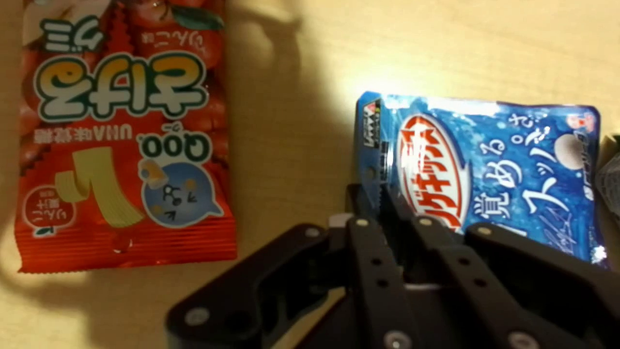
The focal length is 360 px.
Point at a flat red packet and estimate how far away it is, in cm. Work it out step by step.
Location: (126, 121)
Edge pixels: (20, 137), (227, 129)
Size in pixels = sqrt((227 - 20)^2 + (137 - 129)^2) = 207 px
Actual size ≈ 9.6 cm
Distance = focal length * actual size / size in pixels = 360 * 9.6 / 207 = 16.7 cm
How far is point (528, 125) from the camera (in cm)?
16.7
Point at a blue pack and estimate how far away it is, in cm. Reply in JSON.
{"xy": [499, 174], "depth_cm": 16.3}
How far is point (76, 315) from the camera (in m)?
0.173
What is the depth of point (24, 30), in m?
0.172
